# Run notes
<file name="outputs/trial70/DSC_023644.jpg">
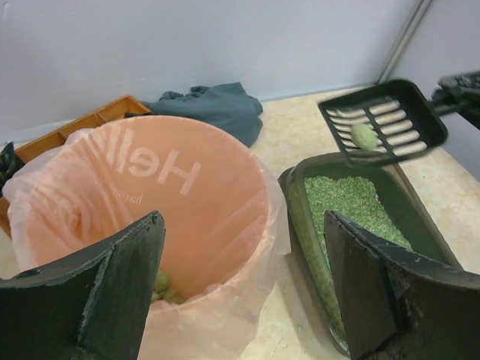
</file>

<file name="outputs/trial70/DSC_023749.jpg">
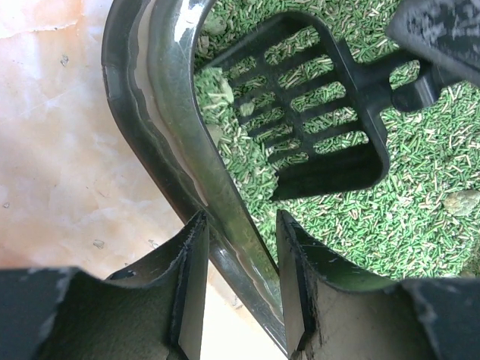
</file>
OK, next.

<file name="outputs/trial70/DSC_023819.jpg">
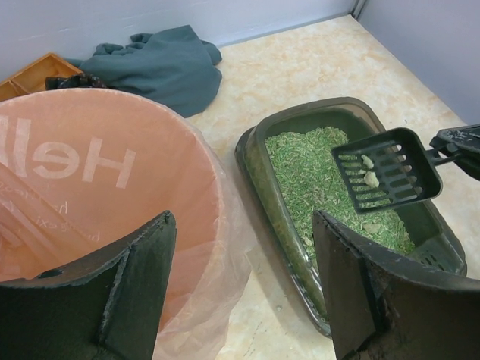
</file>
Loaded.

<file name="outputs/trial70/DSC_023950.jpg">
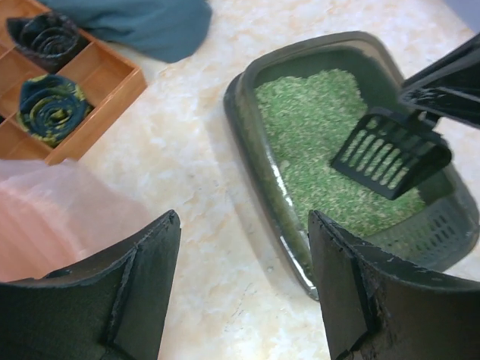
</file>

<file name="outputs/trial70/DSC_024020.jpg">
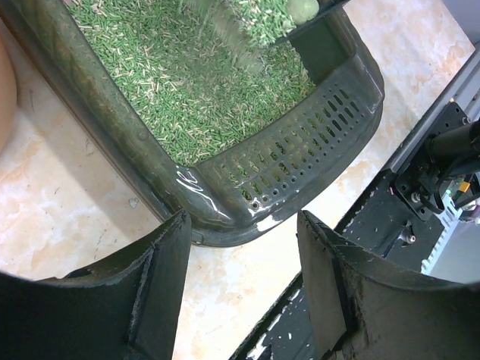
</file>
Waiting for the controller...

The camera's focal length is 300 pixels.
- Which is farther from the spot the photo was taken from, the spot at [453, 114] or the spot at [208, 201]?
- the spot at [453, 114]
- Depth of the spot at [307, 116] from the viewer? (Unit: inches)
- 10.2 inches
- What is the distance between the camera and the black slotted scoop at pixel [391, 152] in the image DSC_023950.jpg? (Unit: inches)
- 13.4 inches
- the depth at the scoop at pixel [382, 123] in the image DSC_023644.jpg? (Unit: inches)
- 13.3 inches
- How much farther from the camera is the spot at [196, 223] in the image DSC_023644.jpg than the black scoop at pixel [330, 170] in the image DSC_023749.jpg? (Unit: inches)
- 9.3 inches
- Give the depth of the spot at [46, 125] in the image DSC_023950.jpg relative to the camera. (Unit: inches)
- 16.3 inches
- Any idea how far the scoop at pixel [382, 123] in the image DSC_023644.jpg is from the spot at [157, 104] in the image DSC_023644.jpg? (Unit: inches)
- 19.2 inches
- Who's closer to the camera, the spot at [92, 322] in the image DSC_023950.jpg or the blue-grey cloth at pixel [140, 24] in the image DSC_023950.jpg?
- the spot at [92, 322] in the image DSC_023950.jpg
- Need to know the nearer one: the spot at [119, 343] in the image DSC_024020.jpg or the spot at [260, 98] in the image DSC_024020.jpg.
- the spot at [119, 343] in the image DSC_024020.jpg
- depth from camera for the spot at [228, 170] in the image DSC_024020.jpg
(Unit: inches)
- 8.8 inches
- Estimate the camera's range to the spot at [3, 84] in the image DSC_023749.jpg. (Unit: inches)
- 7.0 inches
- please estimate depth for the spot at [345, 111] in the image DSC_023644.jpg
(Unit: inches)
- 13.6 inches
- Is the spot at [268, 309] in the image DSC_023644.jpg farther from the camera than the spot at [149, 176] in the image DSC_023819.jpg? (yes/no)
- yes
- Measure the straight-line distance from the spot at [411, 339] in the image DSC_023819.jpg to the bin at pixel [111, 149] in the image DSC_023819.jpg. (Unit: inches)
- 11.8 inches
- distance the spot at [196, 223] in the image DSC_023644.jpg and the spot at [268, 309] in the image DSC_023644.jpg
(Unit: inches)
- 7.6 inches
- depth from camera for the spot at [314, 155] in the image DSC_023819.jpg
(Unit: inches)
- 21.7 inches
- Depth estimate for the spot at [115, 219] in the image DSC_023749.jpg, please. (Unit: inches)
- 8.2 inches
